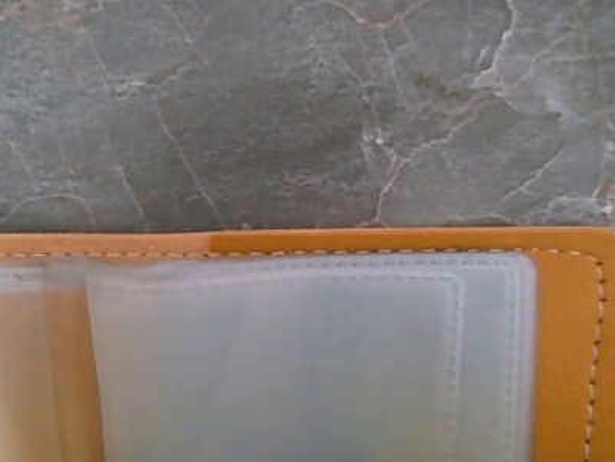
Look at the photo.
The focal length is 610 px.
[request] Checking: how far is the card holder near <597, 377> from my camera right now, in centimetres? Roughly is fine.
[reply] about 9 cm
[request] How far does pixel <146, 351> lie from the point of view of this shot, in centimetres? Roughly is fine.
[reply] about 8 cm
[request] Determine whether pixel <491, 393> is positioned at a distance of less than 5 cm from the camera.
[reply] no
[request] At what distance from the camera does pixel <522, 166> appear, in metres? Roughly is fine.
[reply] about 0.09 m
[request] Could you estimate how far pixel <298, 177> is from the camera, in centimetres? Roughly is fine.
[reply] about 9 cm
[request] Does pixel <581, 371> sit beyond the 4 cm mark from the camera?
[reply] yes
